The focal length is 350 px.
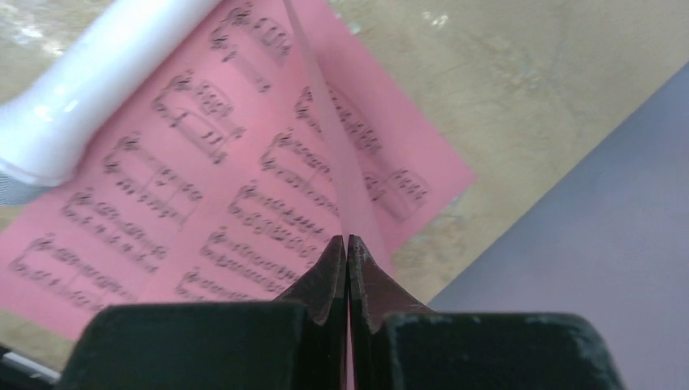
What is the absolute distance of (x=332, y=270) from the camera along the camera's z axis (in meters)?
0.102

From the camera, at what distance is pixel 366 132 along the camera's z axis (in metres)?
0.241

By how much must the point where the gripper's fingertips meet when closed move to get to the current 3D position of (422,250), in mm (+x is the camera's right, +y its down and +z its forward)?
(59, 14, 131)

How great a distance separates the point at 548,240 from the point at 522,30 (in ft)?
0.504

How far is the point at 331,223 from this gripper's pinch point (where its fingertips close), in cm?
11.5

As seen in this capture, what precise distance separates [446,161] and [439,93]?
4.8cm

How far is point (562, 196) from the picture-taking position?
0.277 metres

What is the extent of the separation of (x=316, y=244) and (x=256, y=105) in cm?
10.9

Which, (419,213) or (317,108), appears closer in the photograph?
(317,108)

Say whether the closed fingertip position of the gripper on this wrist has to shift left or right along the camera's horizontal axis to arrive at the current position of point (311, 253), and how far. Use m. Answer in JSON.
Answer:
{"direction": "left", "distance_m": 0.028}

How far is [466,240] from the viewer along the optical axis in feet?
0.918

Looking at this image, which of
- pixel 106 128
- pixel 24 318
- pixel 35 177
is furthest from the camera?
pixel 24 318

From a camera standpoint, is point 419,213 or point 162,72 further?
point 419,213

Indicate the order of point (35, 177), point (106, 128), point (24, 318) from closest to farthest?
point (35, 177) < point (106, 128) < point (24, 318)

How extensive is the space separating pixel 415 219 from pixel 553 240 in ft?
0.352

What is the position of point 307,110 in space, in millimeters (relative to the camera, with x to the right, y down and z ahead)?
(-29, -58, 232)

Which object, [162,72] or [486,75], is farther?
[486,75]

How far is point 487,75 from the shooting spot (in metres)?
0.236

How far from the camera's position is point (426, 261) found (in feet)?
0.928

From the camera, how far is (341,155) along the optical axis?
9.54 inches

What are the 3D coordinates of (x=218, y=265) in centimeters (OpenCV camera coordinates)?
(-10.0, 4.9, 26.5)

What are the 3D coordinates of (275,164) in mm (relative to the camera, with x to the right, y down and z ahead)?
(-52, -24, 242)

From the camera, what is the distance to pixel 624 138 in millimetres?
262

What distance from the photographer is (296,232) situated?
0.859ft

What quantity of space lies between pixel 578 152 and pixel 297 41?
0.218 meters

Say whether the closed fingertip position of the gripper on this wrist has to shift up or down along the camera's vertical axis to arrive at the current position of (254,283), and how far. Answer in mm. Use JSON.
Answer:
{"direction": "down", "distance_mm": 39}

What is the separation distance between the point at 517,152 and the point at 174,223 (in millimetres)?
253
